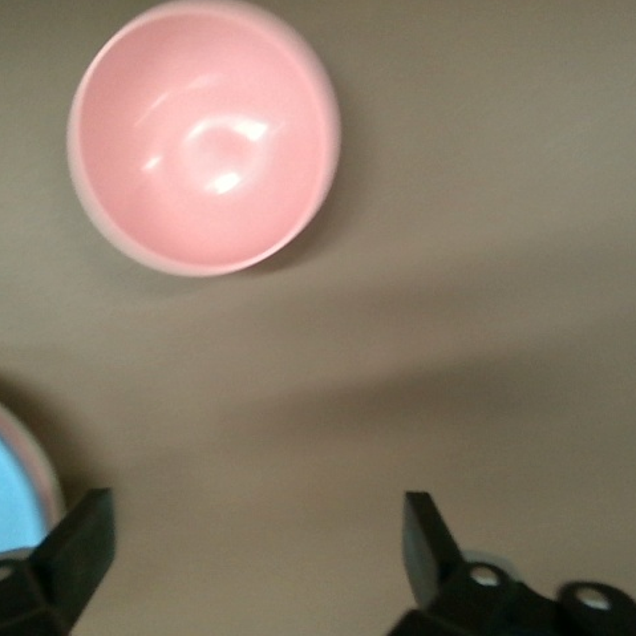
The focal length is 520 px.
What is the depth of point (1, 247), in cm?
32.6
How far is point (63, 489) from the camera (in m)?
0.344
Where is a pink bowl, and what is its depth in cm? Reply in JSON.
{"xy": [205, 121], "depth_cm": 30.3}
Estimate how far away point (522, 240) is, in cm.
32.0
